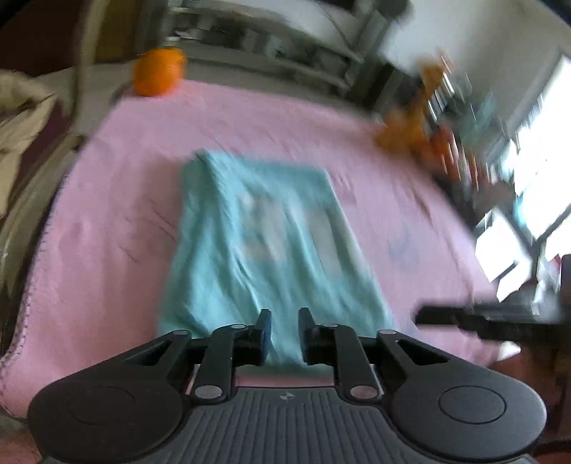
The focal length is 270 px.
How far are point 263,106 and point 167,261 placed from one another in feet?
1.356

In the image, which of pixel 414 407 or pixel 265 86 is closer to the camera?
pixel 414 407

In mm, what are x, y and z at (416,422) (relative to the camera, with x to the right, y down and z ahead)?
(29, 38, 45)

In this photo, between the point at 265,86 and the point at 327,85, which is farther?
the point at 327,85

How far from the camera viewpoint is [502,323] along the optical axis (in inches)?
6.12

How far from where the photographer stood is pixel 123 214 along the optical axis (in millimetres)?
221

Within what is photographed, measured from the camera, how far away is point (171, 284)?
0.603 feet

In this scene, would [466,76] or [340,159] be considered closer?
[340,159]

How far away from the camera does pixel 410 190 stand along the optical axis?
1.570 feet

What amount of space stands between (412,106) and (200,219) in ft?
1.658

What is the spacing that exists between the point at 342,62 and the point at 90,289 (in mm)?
2489

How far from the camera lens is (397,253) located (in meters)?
0.332

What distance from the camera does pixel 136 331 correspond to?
0.166 meters

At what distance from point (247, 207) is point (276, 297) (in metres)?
0.108

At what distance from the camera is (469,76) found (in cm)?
206.3

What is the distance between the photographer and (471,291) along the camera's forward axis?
13.92 inches

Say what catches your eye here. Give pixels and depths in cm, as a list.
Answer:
- blanket [118,200]: 22.8 cm

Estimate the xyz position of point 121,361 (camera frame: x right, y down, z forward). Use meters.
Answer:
(-0.052, 0.034, 0.066)
